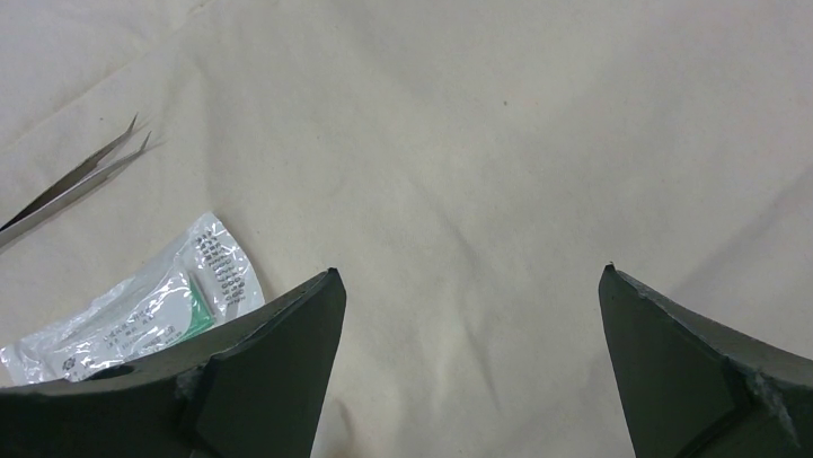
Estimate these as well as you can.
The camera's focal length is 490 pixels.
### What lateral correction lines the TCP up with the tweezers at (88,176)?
left by 20.9 cm

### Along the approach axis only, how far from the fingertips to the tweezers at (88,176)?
around 10.5 cm

